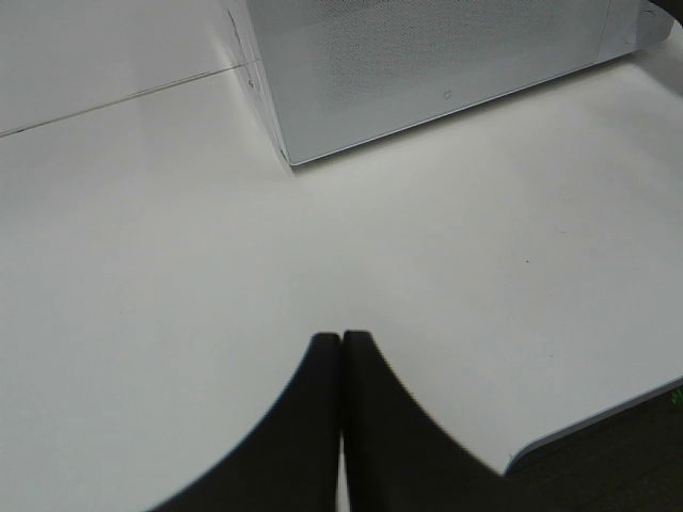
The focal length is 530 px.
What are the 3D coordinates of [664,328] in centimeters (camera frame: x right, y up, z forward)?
(22.9, -6.7, 37.5)

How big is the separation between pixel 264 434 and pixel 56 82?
75.9 cm

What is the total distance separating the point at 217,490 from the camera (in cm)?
6.2

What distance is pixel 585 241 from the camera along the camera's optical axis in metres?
0.431

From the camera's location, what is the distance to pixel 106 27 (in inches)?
26.97

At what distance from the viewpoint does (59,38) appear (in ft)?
2.208

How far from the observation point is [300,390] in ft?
0.294

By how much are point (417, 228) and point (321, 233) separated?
0.086 meters

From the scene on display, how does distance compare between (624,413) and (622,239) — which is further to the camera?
(622,239)

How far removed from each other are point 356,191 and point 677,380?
0.293 metres

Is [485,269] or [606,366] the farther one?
[485,269]

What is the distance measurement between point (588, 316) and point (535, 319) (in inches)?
1.47

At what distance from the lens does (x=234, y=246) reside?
1.580 feet

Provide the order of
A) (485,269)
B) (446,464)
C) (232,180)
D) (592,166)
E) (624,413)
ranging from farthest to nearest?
(232,180)
(592,166)
(485,269)
(624,413)
(446,464)

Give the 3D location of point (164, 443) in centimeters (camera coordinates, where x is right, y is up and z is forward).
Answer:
(-12.1, -14.6, 36.9)

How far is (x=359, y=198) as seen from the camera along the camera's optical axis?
49.9 centimetres

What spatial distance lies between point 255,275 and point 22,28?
46.9 centimetres

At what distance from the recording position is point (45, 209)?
0.552 meters

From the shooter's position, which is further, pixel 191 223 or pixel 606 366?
pixel 191 223

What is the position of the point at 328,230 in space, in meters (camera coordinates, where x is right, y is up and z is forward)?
(-0.010, 0.002, 0.478)

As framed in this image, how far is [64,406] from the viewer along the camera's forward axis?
15.68 inches

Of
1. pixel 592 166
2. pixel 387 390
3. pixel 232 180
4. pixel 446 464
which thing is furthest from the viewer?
pixel 232 180

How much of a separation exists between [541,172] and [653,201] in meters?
0.093
